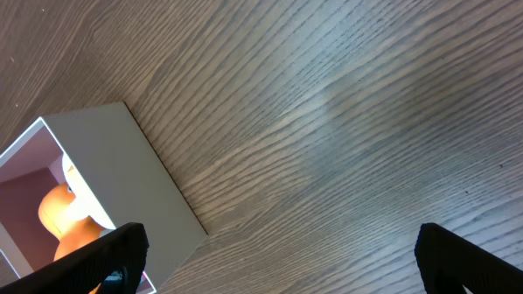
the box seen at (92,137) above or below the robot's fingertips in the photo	above
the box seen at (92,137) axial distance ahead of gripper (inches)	7
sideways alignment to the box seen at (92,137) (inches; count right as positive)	-7
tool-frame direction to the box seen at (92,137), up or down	down
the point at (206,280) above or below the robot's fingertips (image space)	below
